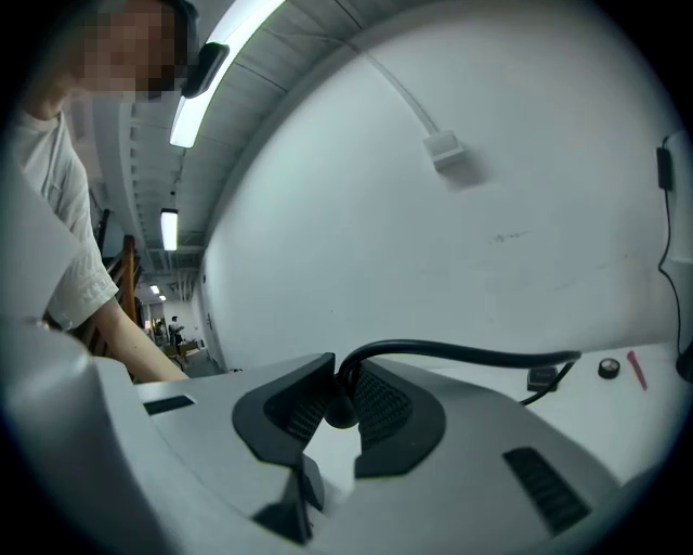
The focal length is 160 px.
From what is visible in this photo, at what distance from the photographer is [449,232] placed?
36.5 centimetres

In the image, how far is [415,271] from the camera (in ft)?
1.395

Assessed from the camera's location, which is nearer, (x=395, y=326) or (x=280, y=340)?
(x=395, y=326)

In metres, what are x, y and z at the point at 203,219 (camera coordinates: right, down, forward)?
(-2.251, -0.881, 2.020)

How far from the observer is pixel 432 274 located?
0.399 metres

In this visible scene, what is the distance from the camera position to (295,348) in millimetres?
788

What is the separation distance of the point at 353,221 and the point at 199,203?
246.5 cm

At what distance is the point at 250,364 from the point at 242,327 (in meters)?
0.359

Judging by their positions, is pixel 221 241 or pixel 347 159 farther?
pixel 221 241

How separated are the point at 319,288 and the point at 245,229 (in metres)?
0.896

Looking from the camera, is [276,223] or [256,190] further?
[256,190]

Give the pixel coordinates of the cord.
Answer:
(456, 351)

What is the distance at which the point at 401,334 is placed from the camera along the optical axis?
0.456 m

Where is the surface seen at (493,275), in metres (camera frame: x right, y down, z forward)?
(0.348, 0.001, 0.310)

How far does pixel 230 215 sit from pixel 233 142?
72.1cm

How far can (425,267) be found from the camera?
40.9cm

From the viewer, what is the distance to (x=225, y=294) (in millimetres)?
1543

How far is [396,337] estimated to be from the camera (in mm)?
464
